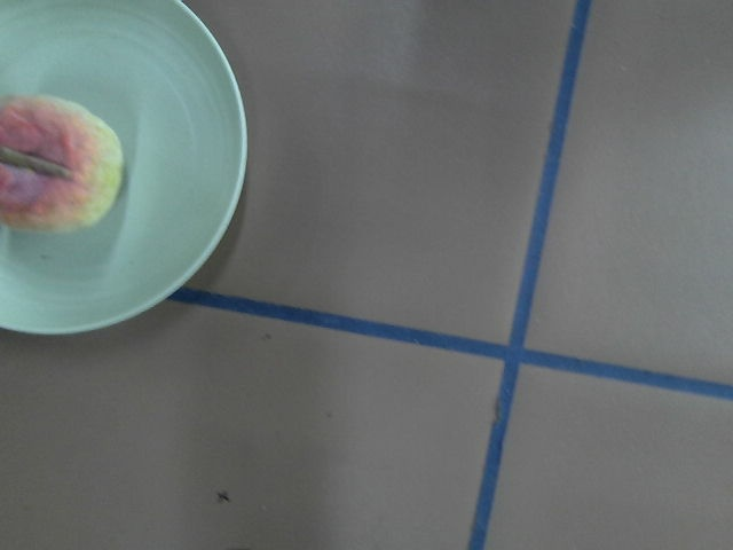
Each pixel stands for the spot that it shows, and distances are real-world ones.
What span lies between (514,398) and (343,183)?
180 millimetres

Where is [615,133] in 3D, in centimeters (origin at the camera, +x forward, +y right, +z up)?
(35.2, 16.5, 9.3)

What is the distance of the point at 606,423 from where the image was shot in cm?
34.7

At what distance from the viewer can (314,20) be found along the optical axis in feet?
1.15

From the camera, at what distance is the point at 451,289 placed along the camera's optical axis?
0.35m

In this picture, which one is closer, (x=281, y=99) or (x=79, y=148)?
(x=79, y=148)

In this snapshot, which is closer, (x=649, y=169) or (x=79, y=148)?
(x=79, y=148)

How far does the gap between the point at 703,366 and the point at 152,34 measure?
16.43 inches

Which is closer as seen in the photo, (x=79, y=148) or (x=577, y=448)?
(x=79, y=148)

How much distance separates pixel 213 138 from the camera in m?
0.33

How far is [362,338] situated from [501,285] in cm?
9.8

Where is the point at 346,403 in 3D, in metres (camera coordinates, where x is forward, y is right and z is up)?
(0.345, -0.014, -0.085)

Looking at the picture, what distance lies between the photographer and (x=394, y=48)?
1.154ft

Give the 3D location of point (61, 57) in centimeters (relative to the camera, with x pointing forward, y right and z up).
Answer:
(33.7, -19.6, 13.8)

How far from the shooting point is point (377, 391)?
13.62 inches

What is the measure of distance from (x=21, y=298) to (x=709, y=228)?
442 millimetres

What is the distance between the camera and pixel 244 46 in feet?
1.15

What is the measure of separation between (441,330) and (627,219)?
0.14 meters

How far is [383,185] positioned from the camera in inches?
13.75

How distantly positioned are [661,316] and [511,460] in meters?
0.14

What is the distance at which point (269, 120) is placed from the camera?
1.145 ft
